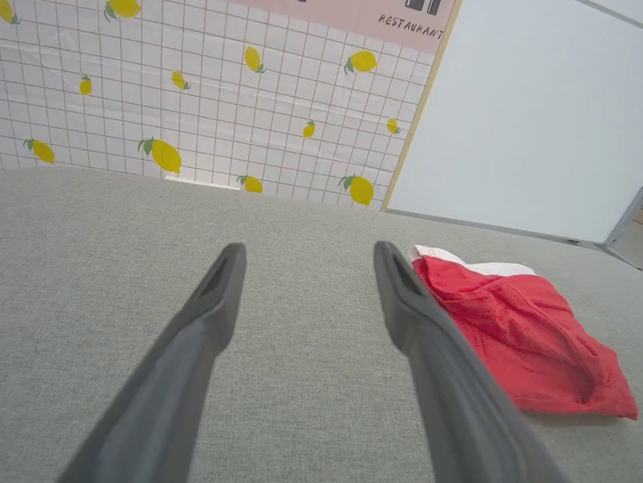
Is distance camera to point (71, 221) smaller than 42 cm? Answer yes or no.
yes
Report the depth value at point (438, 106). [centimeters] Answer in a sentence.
Point (438, 106) lies at roughly 105.3 cm from the camera.
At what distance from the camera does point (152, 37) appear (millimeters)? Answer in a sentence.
The depth of point (152, 37) is 732 mm.
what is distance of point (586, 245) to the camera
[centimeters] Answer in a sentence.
From the lens, point (586, 245) is about 147.8 cm away.
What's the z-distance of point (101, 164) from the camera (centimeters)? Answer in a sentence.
Point (101, 164) lies at roughly 88.4 cm from the camera.
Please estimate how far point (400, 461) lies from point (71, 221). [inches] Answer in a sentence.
The vector from point (400, 461) to point (71, 221) has a length of 14.1 in.
